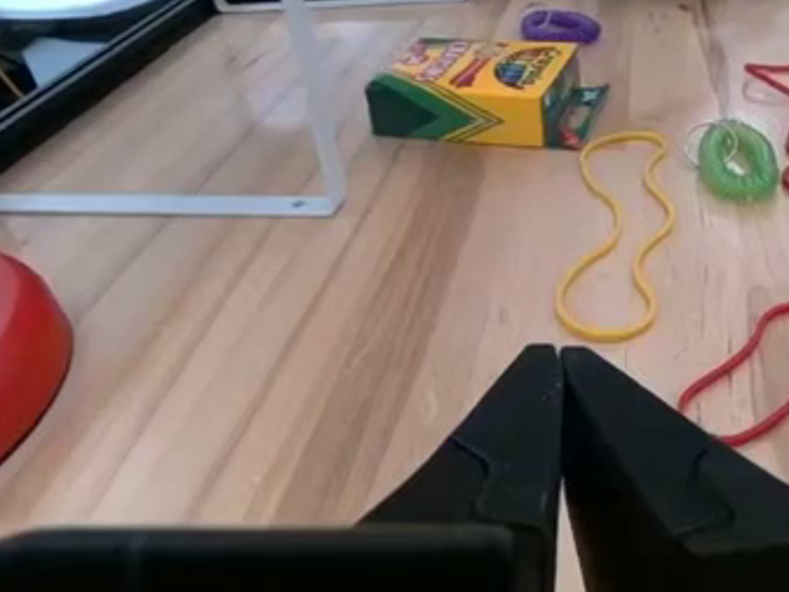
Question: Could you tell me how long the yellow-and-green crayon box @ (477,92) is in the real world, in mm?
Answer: 129 mm

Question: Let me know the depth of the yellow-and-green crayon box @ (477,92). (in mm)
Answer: 375 mm

